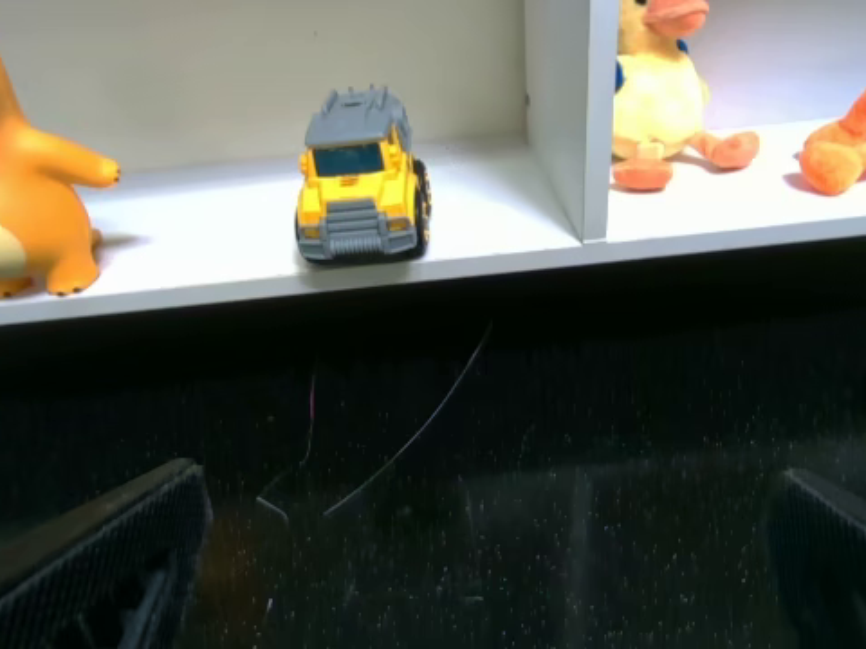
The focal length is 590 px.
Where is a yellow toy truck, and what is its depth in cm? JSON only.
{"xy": [365, 197], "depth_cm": 24.7}
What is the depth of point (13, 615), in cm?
6.0
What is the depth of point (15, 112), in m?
0.273
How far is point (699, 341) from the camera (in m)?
0.376
